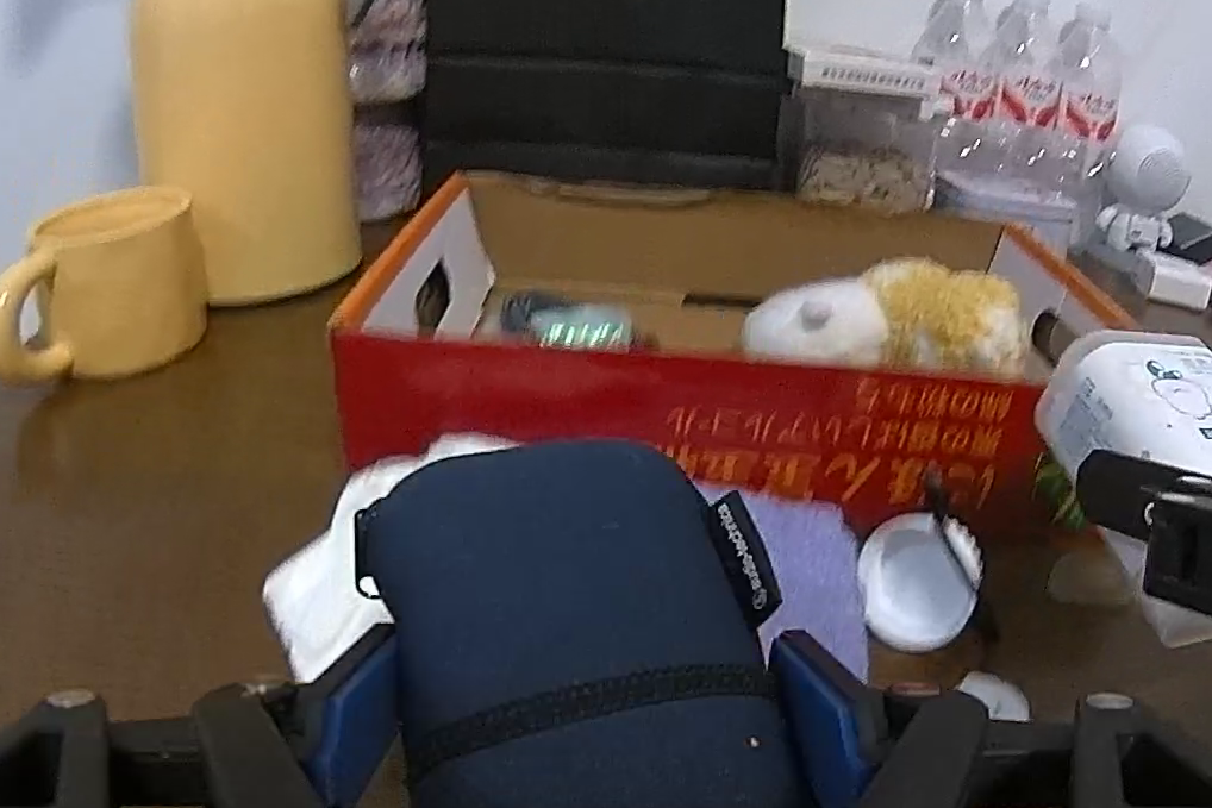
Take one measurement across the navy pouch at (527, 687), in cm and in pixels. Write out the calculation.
True size ≈ 6.0 cm
Endpoints: (397, 713), (760, 643)
Size in pixels = √((760 - 397)² + (713 - 643)²) = 370 px
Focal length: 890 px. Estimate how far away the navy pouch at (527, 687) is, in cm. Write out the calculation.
Depth = focal length · true size / size in pixels = 890 · 6.0 / 370 = 14.4 cm
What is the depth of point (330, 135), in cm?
49.9
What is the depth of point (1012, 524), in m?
0.317
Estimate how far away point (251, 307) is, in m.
0.501
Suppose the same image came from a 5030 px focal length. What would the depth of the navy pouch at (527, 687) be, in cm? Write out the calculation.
Depth = focal length · true size / size in pixels = 5030 · 6.0 / 370 = 81.6 cm
